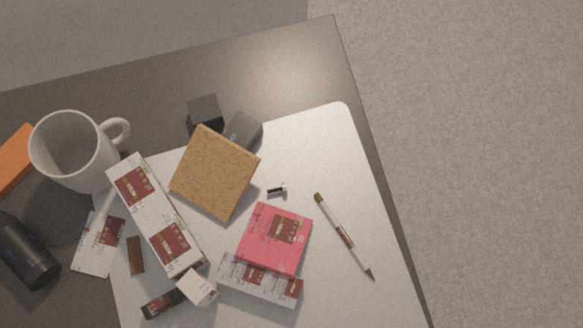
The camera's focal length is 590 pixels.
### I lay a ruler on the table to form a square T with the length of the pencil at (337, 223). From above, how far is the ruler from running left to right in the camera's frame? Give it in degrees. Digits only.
34

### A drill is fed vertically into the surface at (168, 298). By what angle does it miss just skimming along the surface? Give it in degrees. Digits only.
90

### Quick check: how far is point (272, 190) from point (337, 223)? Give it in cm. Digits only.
10.5

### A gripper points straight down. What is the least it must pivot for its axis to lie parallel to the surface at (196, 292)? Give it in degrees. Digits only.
90

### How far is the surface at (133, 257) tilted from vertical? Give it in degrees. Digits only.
90

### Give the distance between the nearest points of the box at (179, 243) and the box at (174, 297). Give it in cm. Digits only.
0.6

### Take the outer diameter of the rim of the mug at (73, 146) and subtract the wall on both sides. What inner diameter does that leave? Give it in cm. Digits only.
8.7

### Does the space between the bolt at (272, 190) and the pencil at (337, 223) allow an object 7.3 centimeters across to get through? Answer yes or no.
no

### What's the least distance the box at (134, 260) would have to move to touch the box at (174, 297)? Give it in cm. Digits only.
4.4

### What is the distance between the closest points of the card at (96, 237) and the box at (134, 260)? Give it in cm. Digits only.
0.9

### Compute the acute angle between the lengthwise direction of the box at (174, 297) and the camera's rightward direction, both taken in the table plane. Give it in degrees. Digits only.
30

